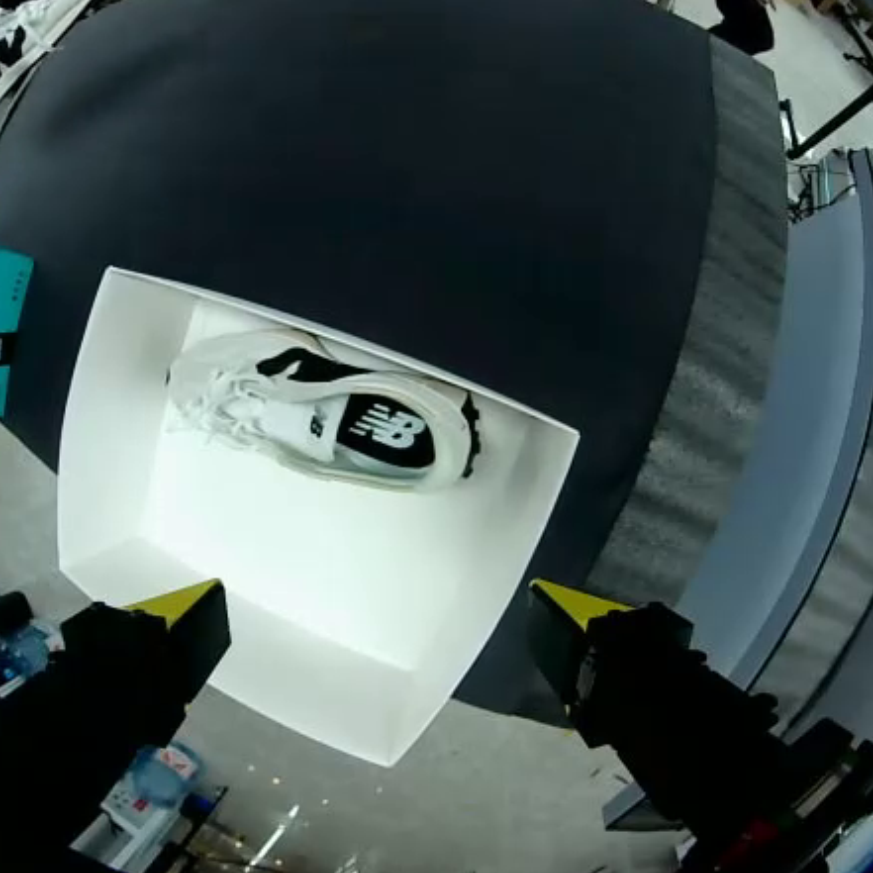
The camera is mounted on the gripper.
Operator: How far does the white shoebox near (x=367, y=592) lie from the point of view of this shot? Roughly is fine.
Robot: 400 mm.
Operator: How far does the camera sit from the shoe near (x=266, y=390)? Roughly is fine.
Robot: 315 mm.
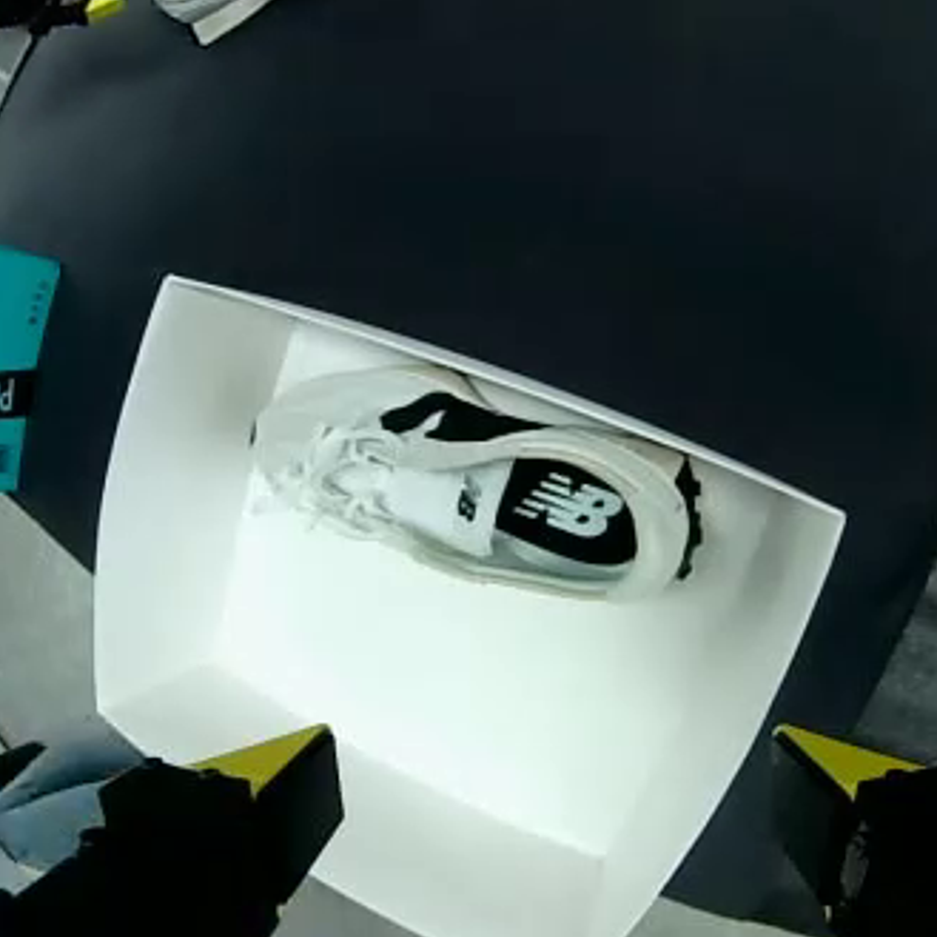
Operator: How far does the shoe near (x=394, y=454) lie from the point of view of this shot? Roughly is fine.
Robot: 316 mm.
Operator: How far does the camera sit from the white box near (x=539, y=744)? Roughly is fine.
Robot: 401 mm.
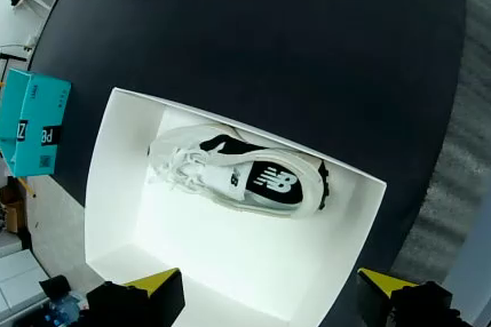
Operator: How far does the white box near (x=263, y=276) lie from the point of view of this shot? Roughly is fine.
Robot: 401 mm.
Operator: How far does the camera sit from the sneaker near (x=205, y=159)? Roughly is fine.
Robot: 316 mm.
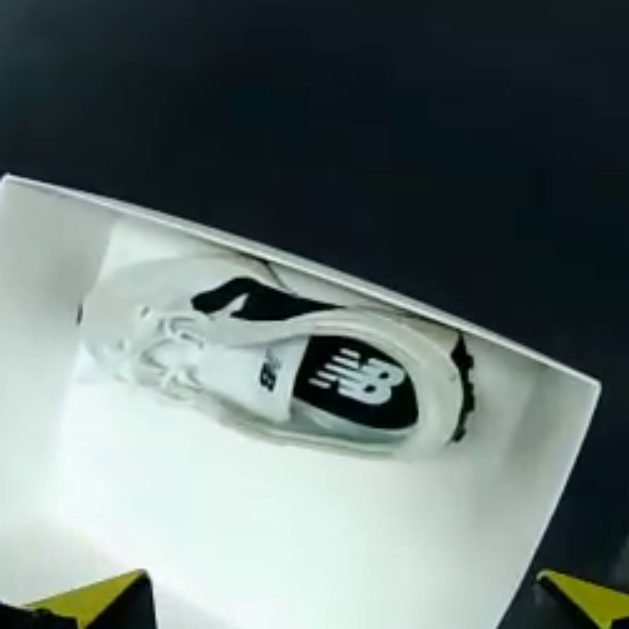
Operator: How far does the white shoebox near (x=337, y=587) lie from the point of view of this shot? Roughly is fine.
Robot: 399 mm.
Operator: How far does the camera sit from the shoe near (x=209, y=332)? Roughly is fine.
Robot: 311 mm.
